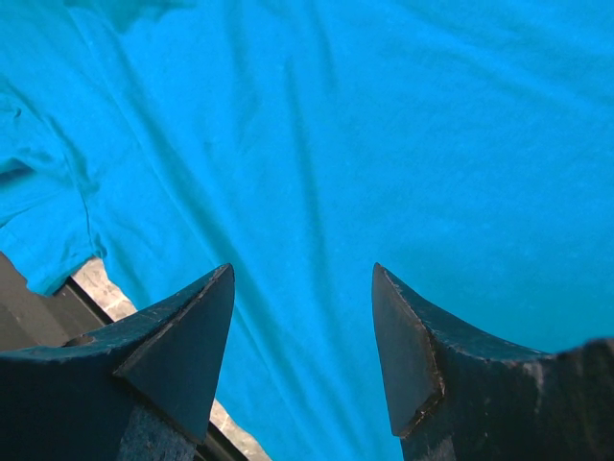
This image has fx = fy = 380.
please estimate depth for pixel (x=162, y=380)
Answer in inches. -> about 3.2 in
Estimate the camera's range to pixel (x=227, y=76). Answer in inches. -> about 10.8 in
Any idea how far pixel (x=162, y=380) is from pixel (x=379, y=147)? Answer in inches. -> about 8.0 in
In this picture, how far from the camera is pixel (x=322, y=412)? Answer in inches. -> about 10.4 in
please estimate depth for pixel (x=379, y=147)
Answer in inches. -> about 9.8 in
